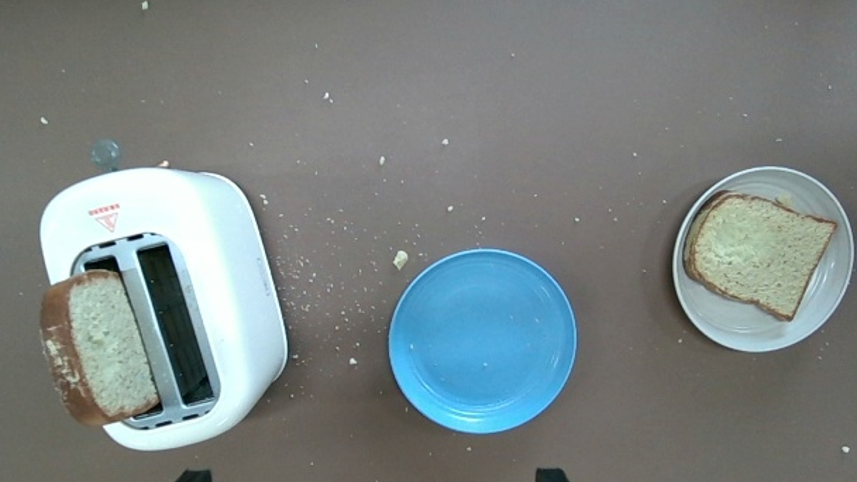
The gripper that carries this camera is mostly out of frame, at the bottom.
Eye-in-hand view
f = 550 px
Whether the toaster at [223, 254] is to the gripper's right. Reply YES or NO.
NO
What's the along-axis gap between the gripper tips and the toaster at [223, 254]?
275 mm
